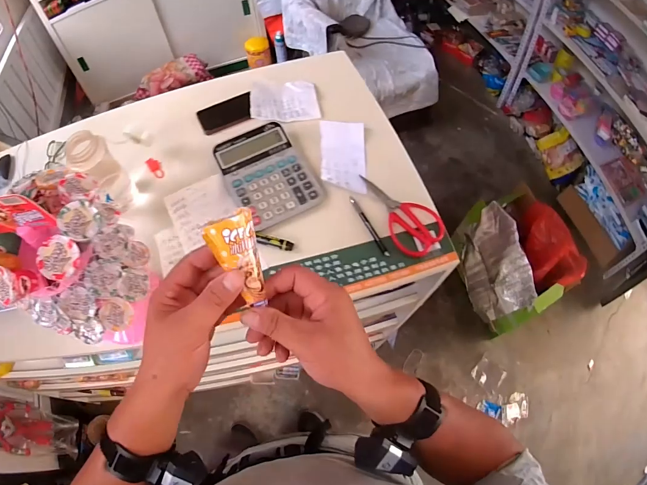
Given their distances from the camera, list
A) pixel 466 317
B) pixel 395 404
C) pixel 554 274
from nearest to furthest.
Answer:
pixel 395 404 < pixel 554 274 < pixel 466 317

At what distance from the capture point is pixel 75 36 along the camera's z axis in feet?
5.20

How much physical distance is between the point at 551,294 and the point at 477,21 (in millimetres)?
1798

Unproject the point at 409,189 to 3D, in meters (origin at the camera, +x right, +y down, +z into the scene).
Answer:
(0.164, -0.095, 0.697)

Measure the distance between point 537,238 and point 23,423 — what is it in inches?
79.22

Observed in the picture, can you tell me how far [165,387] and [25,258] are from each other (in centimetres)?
25.4

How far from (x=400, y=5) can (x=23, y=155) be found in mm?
2192

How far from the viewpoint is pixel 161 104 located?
776mm

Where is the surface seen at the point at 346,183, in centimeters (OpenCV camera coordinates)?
(4.4, -10.7, 69.5)

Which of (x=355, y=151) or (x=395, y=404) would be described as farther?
(x=355, y=151)

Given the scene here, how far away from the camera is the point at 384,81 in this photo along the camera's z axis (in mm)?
1652

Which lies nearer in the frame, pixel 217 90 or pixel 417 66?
pixel 217 90

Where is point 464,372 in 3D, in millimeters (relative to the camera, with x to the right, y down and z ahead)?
(641, 565, 1508)

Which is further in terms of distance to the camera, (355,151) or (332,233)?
(355,151)

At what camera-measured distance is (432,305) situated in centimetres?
158.5

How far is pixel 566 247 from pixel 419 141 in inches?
43.98

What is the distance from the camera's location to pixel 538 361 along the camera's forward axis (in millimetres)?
1514

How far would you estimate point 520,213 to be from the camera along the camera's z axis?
59.60 inches

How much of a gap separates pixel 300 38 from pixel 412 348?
5.116 ft

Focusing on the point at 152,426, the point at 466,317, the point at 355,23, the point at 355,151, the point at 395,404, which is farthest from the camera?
the point at 355,23

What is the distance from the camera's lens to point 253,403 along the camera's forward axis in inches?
54.82

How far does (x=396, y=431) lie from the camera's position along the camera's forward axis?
0.33 metres

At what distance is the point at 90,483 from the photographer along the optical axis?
264 millimetres
